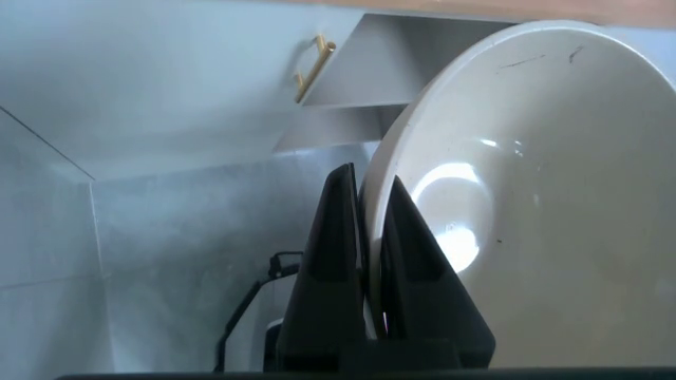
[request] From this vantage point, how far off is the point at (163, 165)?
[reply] About 31.9 inches from the camera.
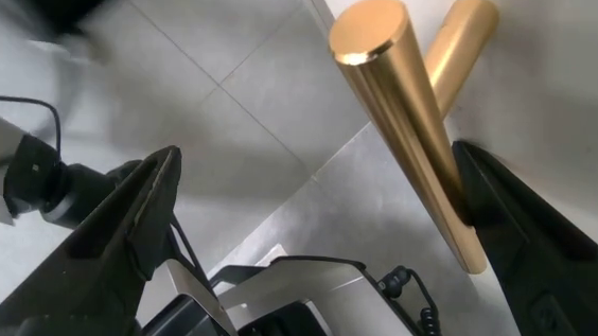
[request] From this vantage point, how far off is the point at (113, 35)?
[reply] About 20.8 inches from the camera.
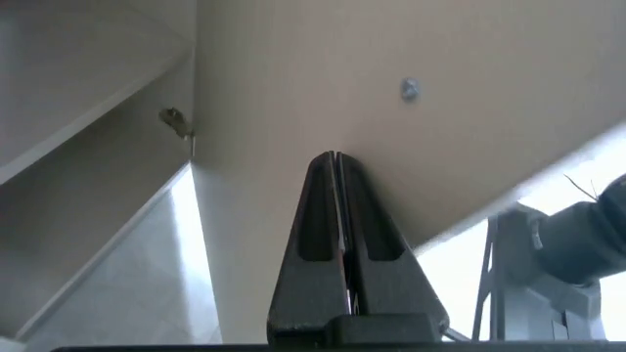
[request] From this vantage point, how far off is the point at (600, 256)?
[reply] About 13.7 inches from the camera.
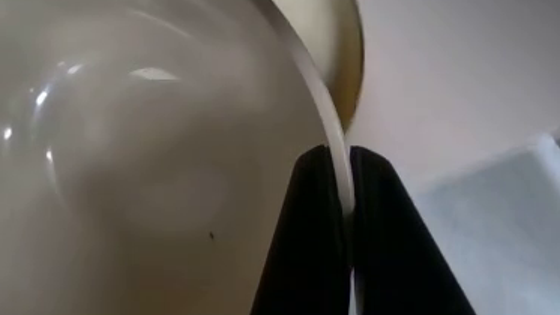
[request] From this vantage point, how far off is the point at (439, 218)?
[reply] About 24.7 inches from the camera.
